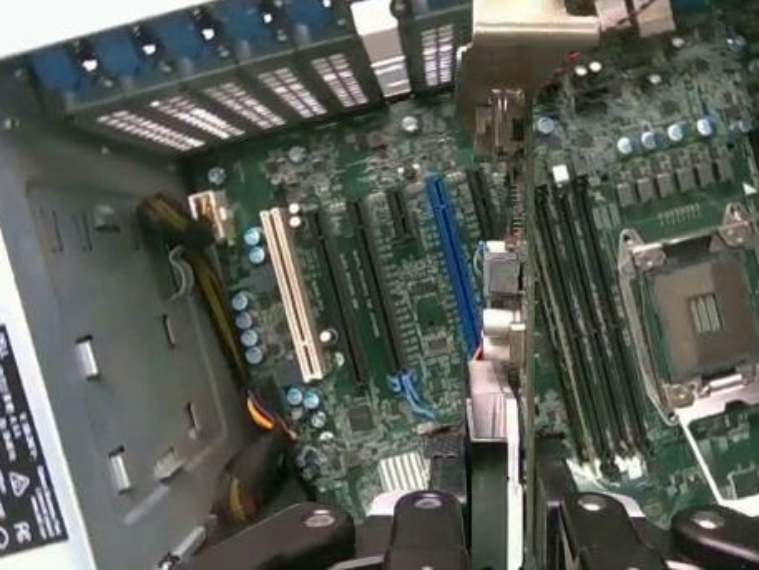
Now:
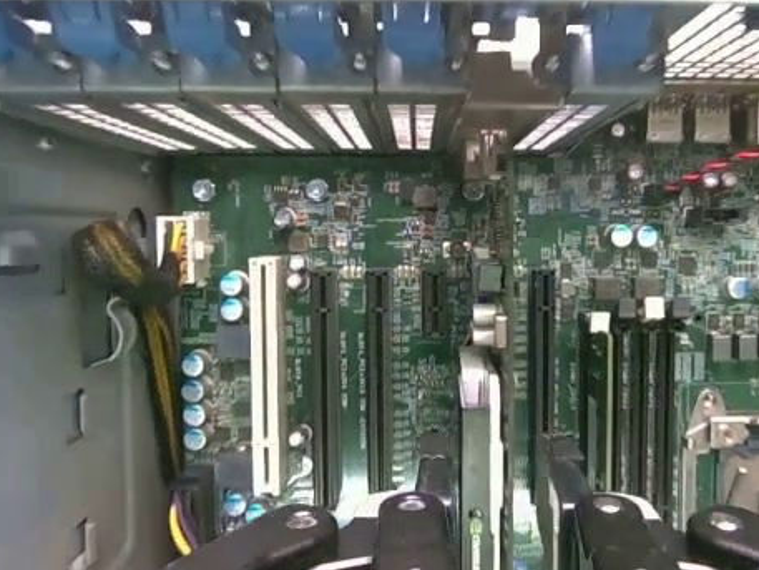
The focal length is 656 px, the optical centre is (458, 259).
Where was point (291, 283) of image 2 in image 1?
[293, 223]
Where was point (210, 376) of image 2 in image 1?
[253, 309]
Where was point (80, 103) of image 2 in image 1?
[123, 110]
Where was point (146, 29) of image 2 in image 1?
[152, 49]
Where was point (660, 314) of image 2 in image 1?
[565, 177]
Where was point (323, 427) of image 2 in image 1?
[344, 327]
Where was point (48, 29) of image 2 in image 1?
[96, 64]
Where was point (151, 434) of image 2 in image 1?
[220, 353]
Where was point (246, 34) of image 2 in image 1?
[210, 37]
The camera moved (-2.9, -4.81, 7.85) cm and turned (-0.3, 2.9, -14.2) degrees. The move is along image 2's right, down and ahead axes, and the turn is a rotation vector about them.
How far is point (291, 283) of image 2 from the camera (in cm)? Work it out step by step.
Same point in image 1: (293, 223)
Lens distortion: small
With the camera's turn undone = (293, 223) rotated by (0.3, -2.9, 14.2) degrees = (272, 175)
Shift in y = 175 - 283 = -108 px
Pixels from centre = 175 - 259 = -84 px
Depth = (focal length * move down - pixels from centre * move ahead) / shift = (656 * (-4.81) - (-84) * 7.85) / (-108) = (-3155.36 - (-659.4)) / (-108) = -2495.96 / (-108) = 23.1 cm
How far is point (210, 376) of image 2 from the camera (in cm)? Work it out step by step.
Same point in image 1: (253, 309)
Lens distortion: small
With the camera's turn undone = (253, 309) rotated by (0.3, -2.9, 14.2) degrees = (211, 250)
Shift in y = 250 - 376 = -126 px
Pixels from centre = 250 - 259 = -9 px
Depth = (focal length * move down - pixels from centre * move ahead) / shift = (656 * (-4.81) - (-9) * 7.85) / (-126) = (-3155.36 - (-70.65)) / (-126) = -3084.71 / (-126) = 24.5 cm
